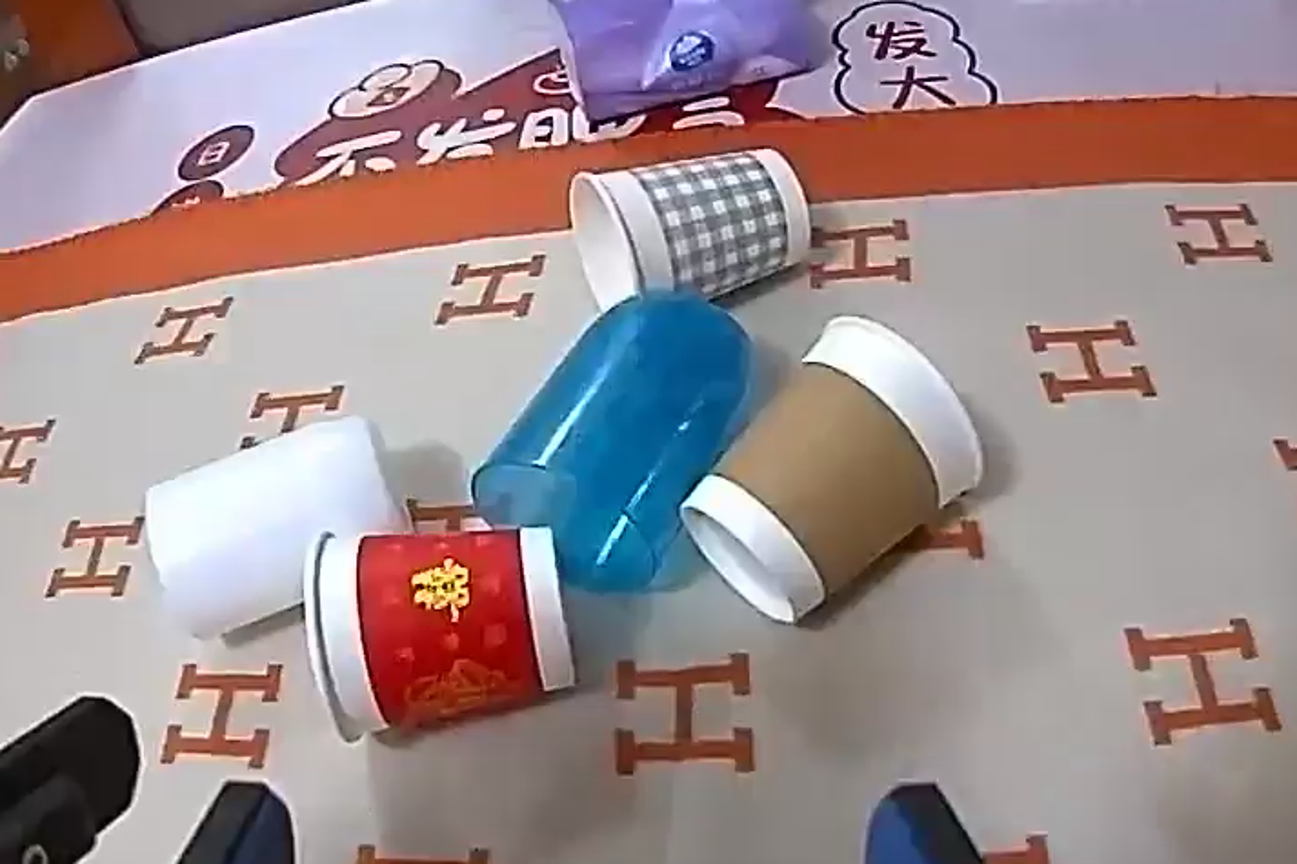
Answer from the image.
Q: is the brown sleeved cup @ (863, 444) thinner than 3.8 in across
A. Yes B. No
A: A
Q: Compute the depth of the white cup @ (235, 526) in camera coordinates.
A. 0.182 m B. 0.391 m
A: B
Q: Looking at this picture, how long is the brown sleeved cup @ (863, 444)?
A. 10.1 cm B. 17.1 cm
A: A
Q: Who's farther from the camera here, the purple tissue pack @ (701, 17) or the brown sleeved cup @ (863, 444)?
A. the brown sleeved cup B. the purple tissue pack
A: B
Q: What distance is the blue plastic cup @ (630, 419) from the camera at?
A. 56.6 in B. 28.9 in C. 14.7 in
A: C
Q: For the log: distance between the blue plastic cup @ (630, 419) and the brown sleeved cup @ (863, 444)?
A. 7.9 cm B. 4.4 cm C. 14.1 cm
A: A
